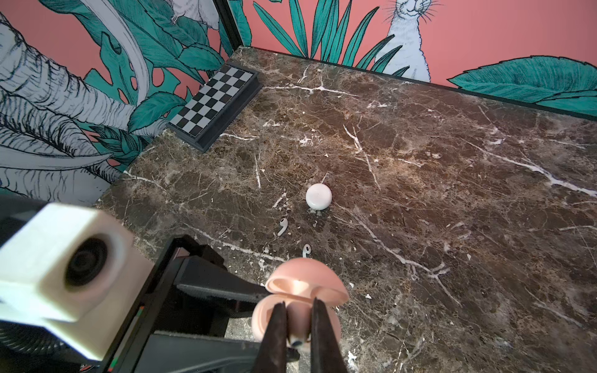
Which way must the camera pan, left or right, for the marble to arrive at the middle of the frame? -> right
To set a cup down as far from the marble as possible, which side of the image should it go on, left or right? -> left
